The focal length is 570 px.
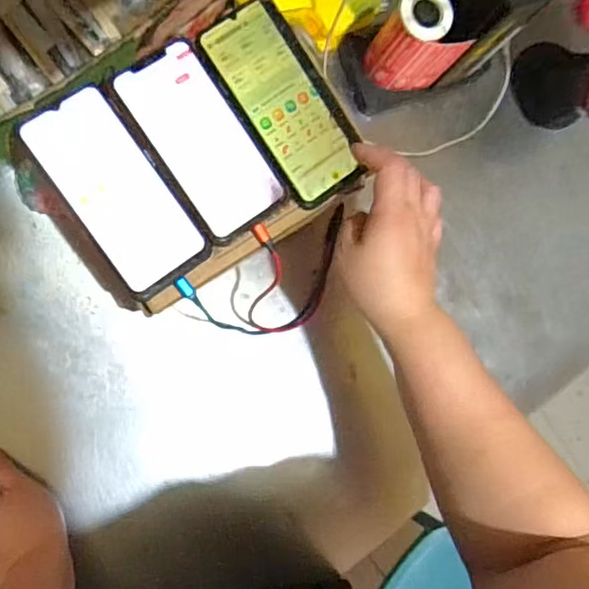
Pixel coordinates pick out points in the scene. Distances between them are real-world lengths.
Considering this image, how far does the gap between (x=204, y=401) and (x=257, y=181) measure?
8.28 inches

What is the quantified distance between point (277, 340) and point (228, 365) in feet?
0.175

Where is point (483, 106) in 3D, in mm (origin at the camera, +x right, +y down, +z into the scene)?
(193, -192, 645)

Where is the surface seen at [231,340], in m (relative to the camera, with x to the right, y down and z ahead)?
(-0.062, 0.045, 0.540)

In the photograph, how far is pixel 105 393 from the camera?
50.6cm

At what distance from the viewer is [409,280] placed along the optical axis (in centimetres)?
43.3

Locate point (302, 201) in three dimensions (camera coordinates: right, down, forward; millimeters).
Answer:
(4, -76, 488)

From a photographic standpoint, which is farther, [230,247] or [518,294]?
[518,294]

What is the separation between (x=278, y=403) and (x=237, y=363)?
0.057 meters

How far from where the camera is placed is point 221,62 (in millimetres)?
470

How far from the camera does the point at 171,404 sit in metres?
0.524

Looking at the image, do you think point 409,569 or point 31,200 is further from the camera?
point 409,569

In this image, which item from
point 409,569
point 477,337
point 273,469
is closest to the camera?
point 273,469

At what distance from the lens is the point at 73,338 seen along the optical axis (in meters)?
0.505

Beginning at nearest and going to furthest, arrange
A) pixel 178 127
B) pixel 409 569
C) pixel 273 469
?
pixel 178 127, pixel 273 469, pixel 409 569

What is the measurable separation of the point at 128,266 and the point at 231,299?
0.135 m

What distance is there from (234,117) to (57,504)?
0.362 meters

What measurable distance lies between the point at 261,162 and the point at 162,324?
0.174 meters

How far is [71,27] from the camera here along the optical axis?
515mm

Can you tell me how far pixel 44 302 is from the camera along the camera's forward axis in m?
0.502

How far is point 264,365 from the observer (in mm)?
546

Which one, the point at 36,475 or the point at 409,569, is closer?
the point at 36,475

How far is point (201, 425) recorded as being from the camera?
52.8 centimetres
